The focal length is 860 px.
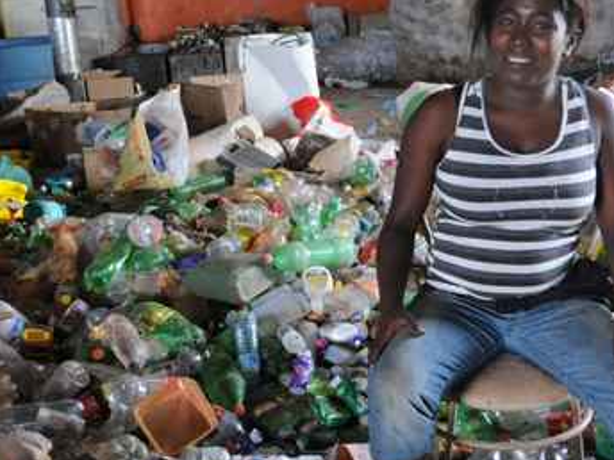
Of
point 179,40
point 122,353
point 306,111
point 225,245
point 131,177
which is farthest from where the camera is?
point 179,40

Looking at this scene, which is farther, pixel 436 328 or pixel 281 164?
pixel 281 164

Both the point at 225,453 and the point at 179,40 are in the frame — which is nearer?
the point at 225,453

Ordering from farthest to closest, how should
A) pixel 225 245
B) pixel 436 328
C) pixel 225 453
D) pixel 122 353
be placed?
pixel 225 245, pixel 122 353, pixel 225 453, pixel 436 328

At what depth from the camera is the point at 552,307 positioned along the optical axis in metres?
1.84

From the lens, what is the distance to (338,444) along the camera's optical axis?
7.51 feet

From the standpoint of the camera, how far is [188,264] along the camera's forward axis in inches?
124

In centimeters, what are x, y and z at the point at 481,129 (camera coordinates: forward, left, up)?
(182, -37, 21)

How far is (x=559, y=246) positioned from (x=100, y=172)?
2.96m

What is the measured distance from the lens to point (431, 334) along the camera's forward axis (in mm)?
1773

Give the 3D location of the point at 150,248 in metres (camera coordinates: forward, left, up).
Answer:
(3.15, 0.57, -0.07)

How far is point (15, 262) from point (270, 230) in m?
1.02

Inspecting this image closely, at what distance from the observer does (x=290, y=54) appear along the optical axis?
4.99 meters

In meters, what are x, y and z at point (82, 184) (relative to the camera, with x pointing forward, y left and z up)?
(4.55, 1.19, 0.24)

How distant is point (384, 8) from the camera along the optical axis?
9417 millimetres

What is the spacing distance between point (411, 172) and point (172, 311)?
118 centimetres

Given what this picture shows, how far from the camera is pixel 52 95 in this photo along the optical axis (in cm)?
589

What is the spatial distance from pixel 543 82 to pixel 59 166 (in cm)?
398

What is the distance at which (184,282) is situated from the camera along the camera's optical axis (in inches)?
118

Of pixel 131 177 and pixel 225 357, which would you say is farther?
pixel 131 177

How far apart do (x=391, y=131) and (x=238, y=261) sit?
284 centimetres

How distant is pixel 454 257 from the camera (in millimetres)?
1888

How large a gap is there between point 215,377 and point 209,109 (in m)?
2.60
